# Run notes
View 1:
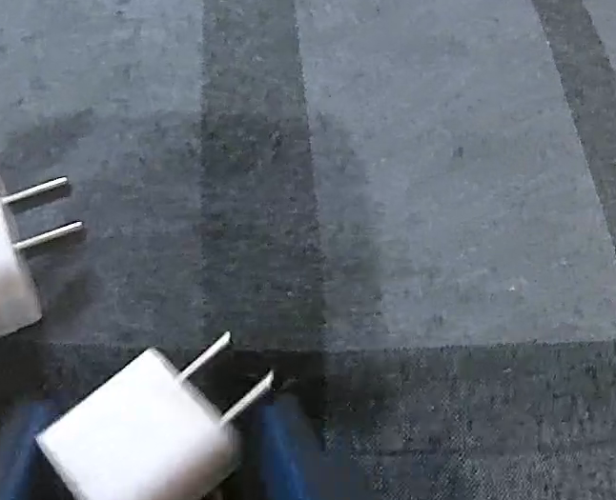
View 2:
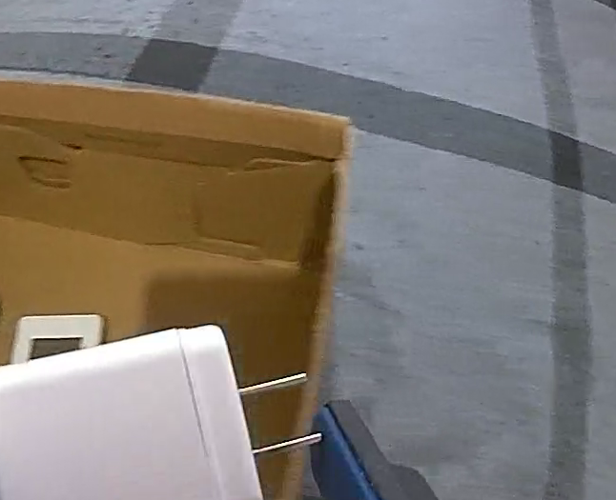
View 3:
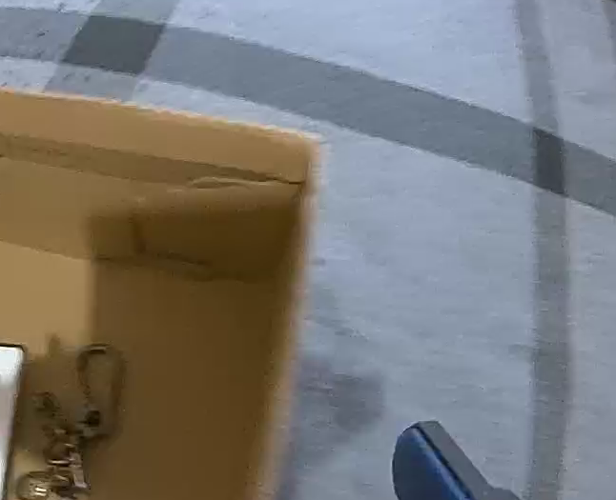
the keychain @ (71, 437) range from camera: 24cm
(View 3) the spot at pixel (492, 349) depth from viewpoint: 31cm
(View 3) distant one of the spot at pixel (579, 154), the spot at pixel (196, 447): The spot at pixel (579, 154)
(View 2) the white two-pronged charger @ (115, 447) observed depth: 10cm
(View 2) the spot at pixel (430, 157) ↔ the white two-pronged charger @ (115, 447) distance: 34cm
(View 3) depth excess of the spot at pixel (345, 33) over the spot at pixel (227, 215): 16cm
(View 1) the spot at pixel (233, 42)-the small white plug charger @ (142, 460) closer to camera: The small white plug charger @ (142, 460)
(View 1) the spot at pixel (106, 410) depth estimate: 10cm
